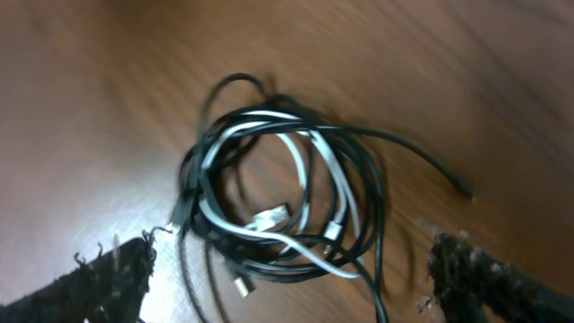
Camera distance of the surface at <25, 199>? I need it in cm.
around 23.8 centimetres
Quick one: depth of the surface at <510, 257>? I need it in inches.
around 8.6 inches
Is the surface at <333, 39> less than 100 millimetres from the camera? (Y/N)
N
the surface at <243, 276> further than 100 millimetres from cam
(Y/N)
Y
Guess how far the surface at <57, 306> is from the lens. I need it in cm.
around 6.0 centimetres
